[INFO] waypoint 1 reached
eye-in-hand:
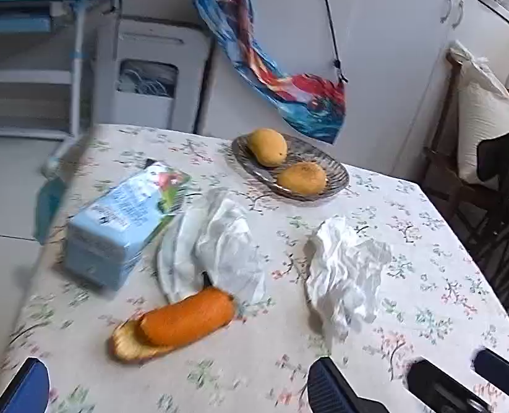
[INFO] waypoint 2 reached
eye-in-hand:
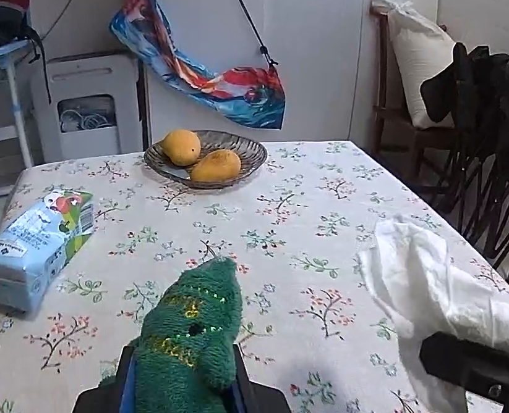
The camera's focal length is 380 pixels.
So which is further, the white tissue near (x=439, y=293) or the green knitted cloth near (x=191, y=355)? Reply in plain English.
Of the white tissue near (x=439, y=293) and the green knitted cloth near (x=191, y=355), the more distant from the viewpoint is the white tissue.
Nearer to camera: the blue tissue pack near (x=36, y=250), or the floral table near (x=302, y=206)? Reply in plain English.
Of the blue tissue pack near (x=36, y=250) and the floral table near (x=302, y=206), the camera is closer to the blue tissue pack.
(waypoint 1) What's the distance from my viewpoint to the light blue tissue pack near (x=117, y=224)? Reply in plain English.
In camera coordinates, the light blue tissue pack near (x=117, y=224) has a depth of 22.5cm.
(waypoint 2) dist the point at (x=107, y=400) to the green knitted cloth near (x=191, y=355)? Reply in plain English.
The direct distance between the point at (x=107, y=400) and the green knitted cloth near (x=191, y=355) works out to 2.6cm.
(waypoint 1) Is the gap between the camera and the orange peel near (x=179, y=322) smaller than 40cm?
yep
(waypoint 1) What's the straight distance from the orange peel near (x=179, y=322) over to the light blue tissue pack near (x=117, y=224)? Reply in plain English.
Measured in 3D, the distance from the orange peel near (x=179, y=322) to the light blue tissue pack near (x=117, y=224) is 7.2cm.
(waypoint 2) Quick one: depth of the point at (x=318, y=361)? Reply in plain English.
The camera is separated from the point at (x=318, y=361) by 23.9cm.
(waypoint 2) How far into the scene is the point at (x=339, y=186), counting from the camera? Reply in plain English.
The depth at the point at (x=339, y=186) is 46.4cm.
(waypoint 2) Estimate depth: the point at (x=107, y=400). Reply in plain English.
The point at (x=107, y=400) appears at a camera distance of 7.9cm.
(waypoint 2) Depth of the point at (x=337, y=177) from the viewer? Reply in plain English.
From the look of it, the point at (x=337, y=177) is 48.4cm from the camera.
